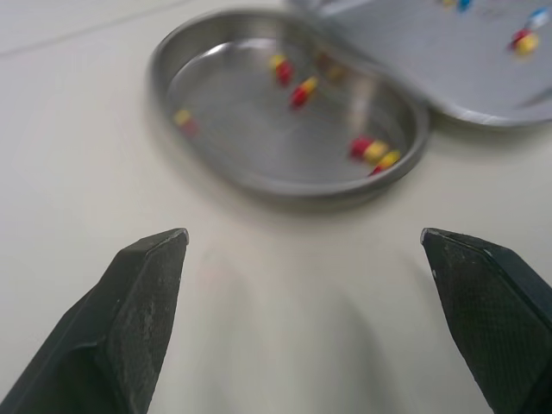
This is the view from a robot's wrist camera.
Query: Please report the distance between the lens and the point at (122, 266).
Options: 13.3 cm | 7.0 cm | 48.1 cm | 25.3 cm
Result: 7.0 cm
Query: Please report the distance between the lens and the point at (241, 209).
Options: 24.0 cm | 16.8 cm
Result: 16.8 cm
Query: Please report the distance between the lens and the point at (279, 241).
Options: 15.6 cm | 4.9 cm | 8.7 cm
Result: 15.6 cm
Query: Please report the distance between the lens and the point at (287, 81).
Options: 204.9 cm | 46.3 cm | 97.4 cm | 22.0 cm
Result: 22.0 cm
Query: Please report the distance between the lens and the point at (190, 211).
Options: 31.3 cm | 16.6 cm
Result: 16.6 cm
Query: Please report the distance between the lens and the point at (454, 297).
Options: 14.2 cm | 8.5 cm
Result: 8.5 cm
